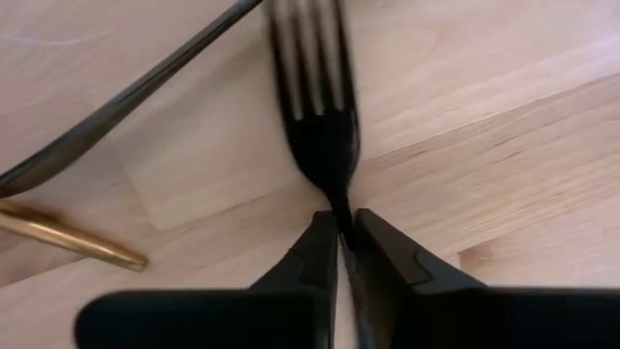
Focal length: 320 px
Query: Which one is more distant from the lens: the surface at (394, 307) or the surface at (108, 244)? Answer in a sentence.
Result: Comparing the surface at (108, 244) and the surface at (394, 307), the more distant object is the surface at (108, 244).
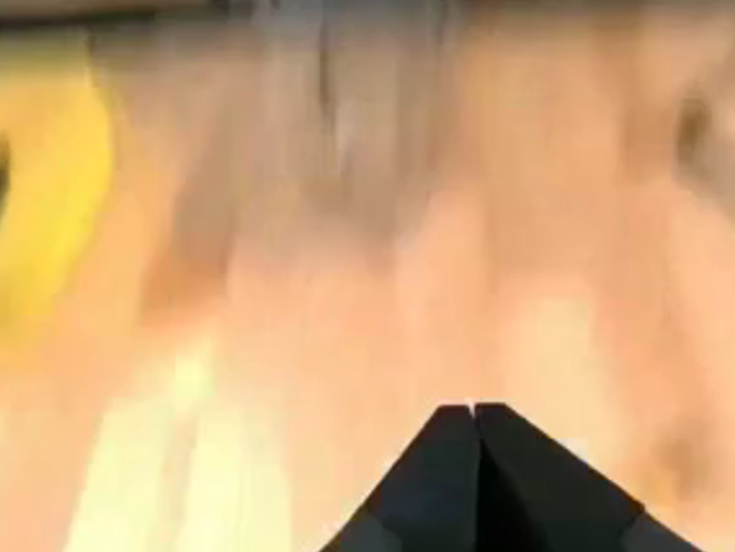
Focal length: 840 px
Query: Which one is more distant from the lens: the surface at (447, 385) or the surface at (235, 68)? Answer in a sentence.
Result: Comparing the surface at (235, 68) and the surface at (447, 385), the more distant object is the surface at (235, 68).
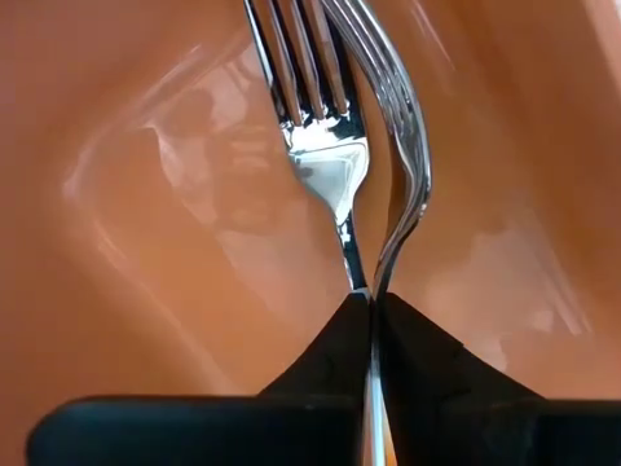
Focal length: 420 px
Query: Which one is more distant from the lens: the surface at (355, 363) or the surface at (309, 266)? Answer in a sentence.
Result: Comparing the surface at (309, 266) and the surface at (355, 363), the more distant object is the surface at (309, 266).
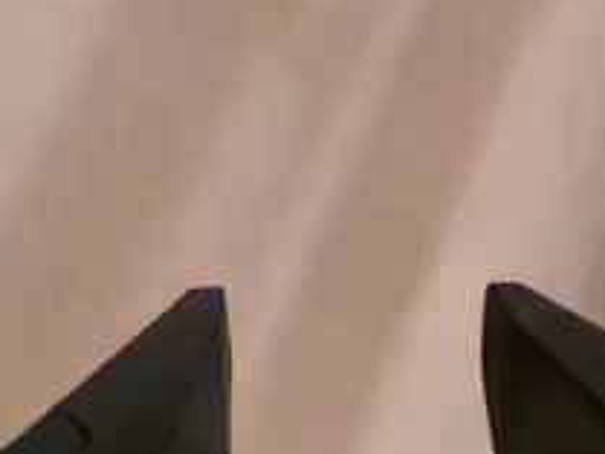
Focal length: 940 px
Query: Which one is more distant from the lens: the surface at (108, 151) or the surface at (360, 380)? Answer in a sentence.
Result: Comparing the surface at (360, 380) and the surface at (108, 151), the more distant object is the surface at (360, 380).
